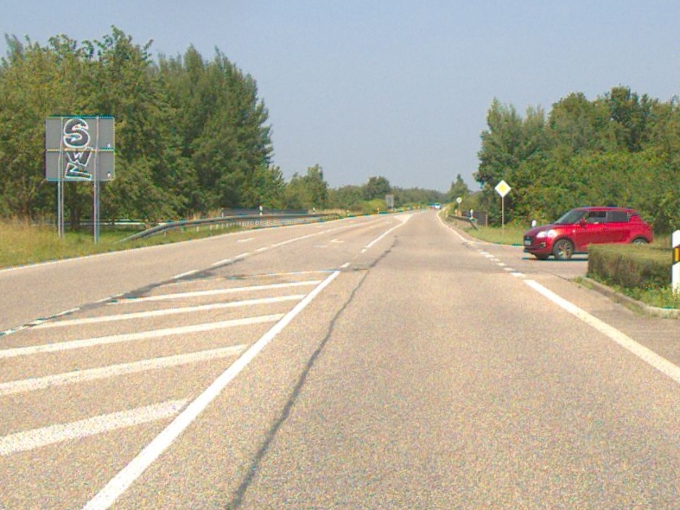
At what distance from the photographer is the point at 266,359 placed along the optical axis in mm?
14061

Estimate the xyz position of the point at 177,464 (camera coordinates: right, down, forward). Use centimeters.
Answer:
(-96, 119, 843)

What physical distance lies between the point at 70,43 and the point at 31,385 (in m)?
61.8

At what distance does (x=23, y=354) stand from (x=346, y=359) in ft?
10.8

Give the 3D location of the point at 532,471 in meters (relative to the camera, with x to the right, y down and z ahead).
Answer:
(1.13, 1.22, 8.21)

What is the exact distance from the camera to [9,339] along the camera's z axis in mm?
15994

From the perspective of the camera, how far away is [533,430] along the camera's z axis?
31.8 feet

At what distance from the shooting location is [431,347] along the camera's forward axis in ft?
49.9

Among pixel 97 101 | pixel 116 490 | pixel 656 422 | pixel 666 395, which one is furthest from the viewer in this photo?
pixel 97 101

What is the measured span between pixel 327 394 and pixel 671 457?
11.4ft

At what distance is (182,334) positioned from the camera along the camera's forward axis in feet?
54.5

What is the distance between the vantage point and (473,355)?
14465 millimetres

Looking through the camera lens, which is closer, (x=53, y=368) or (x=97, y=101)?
(x=53, y=368)

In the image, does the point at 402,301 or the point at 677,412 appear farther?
the point at 402,301

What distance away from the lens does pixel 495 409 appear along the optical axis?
10.6 meters

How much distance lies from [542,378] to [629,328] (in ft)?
17.2

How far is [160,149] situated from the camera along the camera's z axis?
72631 mm

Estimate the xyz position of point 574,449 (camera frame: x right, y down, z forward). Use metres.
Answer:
(1.50, 1.18, 8.89)

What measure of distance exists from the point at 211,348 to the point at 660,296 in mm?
8635

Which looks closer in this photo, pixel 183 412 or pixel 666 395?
pixel 183 412

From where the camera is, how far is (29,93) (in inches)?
2505

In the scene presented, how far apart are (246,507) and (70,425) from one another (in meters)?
2.97

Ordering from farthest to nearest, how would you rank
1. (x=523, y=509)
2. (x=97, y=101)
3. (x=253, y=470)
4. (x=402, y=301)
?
(x=97, y=101) → (x=402, y=301) → (x=253, y=470) → (x=523, y=509)
